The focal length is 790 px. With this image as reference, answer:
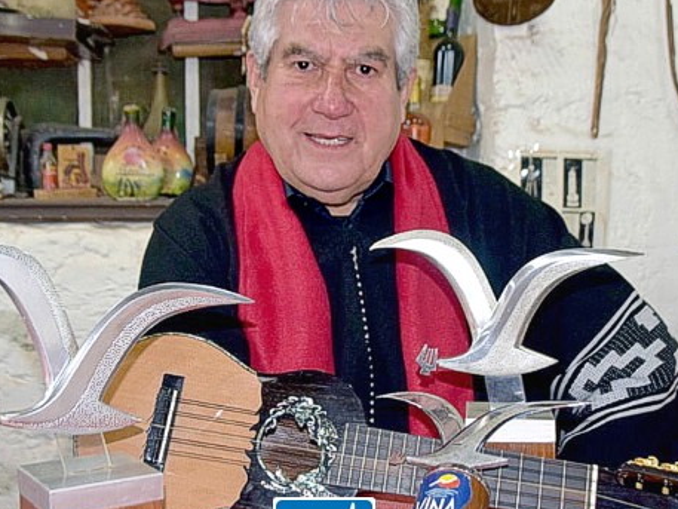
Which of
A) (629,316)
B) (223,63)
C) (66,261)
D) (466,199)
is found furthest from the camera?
(223,63)

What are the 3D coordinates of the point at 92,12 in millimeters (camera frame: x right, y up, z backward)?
(-642, 630, -2085)

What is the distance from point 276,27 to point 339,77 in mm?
120

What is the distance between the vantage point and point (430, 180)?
4.41 ft

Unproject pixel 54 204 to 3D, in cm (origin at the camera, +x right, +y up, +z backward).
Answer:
(-67, 12, -187)

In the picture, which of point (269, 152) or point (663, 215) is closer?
point (269, 152)

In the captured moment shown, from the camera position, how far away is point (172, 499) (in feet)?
2.93

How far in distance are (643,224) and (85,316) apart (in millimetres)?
1339

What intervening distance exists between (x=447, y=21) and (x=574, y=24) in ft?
1.08

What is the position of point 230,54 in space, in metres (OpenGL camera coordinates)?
(-0.29, 0.53, -2.12)

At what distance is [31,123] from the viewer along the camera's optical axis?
87.8 inches

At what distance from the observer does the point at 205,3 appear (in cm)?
223

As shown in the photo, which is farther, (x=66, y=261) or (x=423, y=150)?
(x=66, y=261)

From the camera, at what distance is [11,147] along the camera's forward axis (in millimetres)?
2044

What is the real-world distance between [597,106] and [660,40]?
0.22 meters

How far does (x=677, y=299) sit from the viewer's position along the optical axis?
6.23 ft

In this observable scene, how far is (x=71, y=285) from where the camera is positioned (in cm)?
182

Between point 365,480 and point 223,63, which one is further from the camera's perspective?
point 223,63

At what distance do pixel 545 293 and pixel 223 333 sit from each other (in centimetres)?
51

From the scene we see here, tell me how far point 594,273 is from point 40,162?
56.4 inches

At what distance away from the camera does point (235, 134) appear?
196cm

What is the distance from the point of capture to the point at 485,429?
83cm

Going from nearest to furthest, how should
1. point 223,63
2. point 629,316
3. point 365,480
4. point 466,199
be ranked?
1. point 365,480
2. point 629,316
3. point 466,199
4. point 223,63
